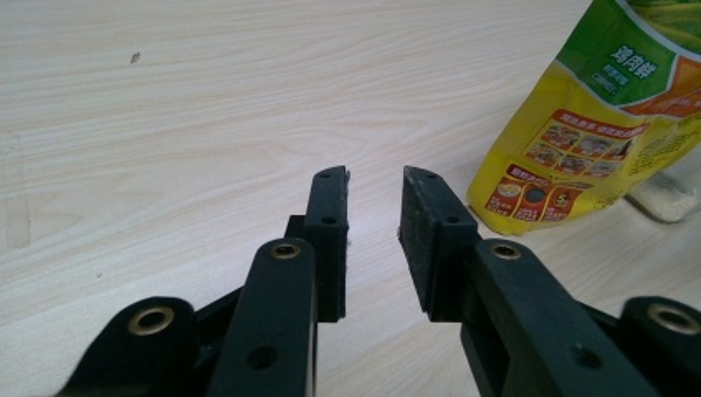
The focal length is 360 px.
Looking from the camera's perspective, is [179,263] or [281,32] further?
[281,32]

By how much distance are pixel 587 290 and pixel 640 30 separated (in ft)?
0.492

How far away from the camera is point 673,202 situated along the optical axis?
0.266 metres

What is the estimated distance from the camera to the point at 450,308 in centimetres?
8.6

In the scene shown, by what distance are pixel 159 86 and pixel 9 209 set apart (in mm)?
125

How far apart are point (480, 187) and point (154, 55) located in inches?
10.71

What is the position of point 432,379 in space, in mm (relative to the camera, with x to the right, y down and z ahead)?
(40, 88, 174)

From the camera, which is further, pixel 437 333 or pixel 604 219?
pixel 604 219

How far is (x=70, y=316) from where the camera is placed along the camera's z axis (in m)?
0.165

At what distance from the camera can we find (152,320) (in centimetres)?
6.1

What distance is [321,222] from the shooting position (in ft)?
0.264

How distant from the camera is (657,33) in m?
0.141

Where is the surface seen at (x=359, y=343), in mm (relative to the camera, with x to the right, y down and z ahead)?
(5, 72, 180)

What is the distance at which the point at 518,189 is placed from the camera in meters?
0.211

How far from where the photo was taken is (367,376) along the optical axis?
17.1 centimetres

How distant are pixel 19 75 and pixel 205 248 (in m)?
0.199

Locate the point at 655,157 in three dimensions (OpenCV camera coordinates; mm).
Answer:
(175, -23, 204)

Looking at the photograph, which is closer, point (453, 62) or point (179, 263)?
point (179, 263)

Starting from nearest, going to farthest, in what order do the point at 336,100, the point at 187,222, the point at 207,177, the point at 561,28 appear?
the point at 187,222
the point at 207,177
the point at 336,100
the point at 561,28

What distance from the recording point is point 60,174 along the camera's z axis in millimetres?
209

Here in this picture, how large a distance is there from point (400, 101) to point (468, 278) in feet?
0.823

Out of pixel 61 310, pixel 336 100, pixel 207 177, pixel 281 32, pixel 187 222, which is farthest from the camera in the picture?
pixel 281 32

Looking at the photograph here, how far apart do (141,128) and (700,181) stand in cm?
44.9
